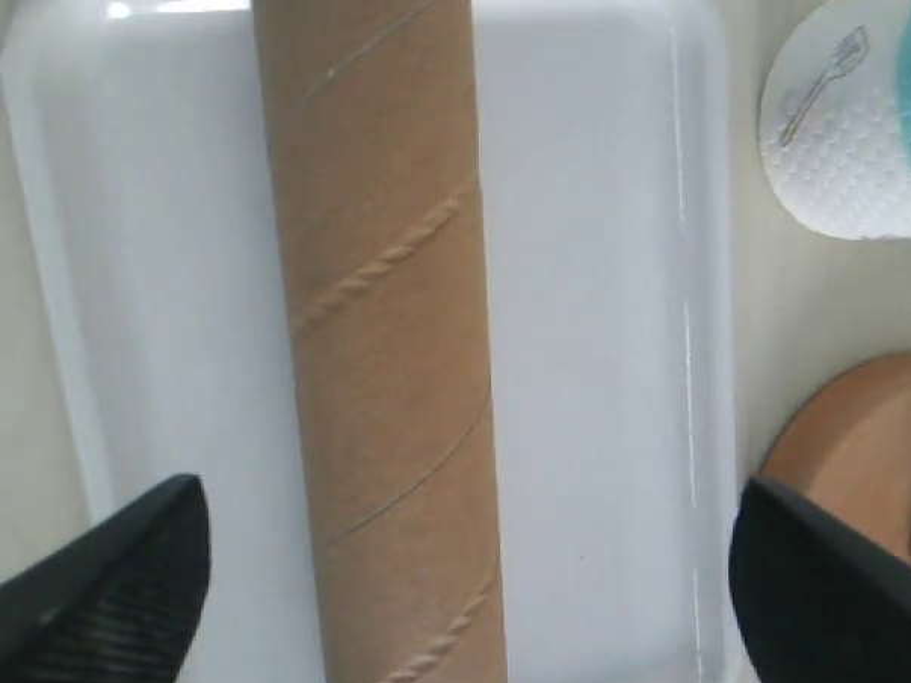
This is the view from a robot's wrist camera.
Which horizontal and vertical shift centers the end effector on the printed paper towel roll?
right 10.4 centimeters and up 5.4 centimeters

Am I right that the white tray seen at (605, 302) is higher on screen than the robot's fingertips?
yes

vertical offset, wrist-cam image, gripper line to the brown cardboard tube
up 1.1 centimeters

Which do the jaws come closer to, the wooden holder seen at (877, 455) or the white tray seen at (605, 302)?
the white tray

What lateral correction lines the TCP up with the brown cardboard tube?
left 2.0 centimeters

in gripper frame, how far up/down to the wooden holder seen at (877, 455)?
down 5.5 centimeters

